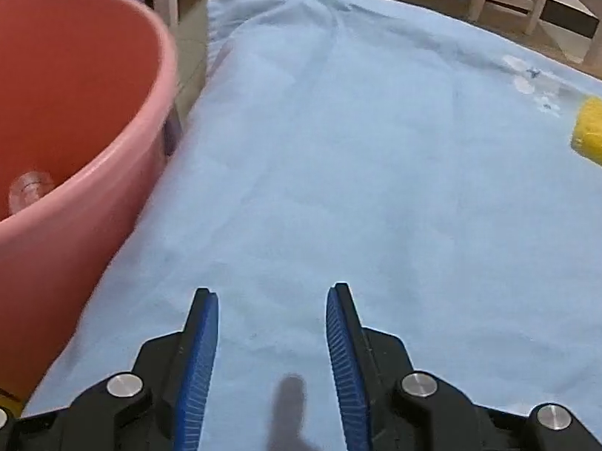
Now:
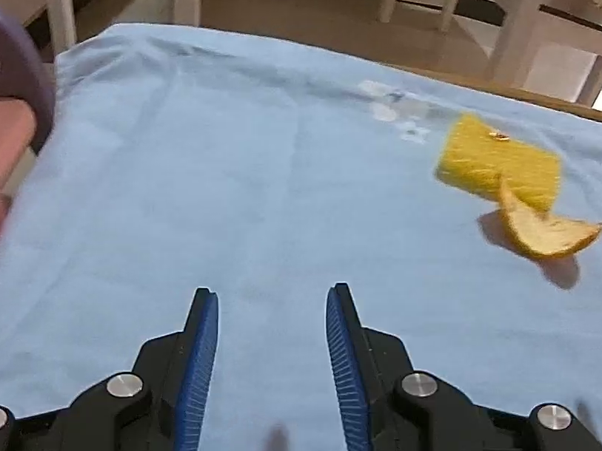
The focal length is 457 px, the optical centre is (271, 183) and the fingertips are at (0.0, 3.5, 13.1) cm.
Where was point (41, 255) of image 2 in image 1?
[230, 173]
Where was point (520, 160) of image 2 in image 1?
out of view
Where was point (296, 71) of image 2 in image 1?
[447, 38]
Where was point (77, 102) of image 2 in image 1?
[243, 40]
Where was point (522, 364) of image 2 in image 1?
out of view
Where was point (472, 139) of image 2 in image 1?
[600, 118]
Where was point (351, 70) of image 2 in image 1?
[493, 44]
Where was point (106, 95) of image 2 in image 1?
[274, 36]
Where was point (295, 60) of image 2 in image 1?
[444, 29]
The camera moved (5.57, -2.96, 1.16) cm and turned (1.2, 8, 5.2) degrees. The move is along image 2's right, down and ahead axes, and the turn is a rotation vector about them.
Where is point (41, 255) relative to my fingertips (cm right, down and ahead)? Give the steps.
In image 1: (230, 173)
Lens distortion: too large to triangulate
Depth ≈ 18.1 cm
Right of the camera ≈ -10.1 cm
Down from the camera ≈ 3.2 cm
Offset = (right, down, depth) − fingertips = (-10.1, 3.2, 18.1) − (0.0, 3.5, 13.1) = (-10.1, -0.3, 5.0) cm
Is that point where the fingertips would close? no
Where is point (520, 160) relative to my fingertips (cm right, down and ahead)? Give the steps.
In image 1: out of view, so can't triangulate
Depth ≈ 25.8 cm
Right of the camera ≈ 15.7 cm
Down from the camera ≈ -1.5 cm
Offset = (right, down, depth) − fingertips = (15.7, -1.5, 25.8) − (0.0, 3.5, 13.1) = (15.7, -5.0, 12.7) cm
Is that point where the fingertips would close? no
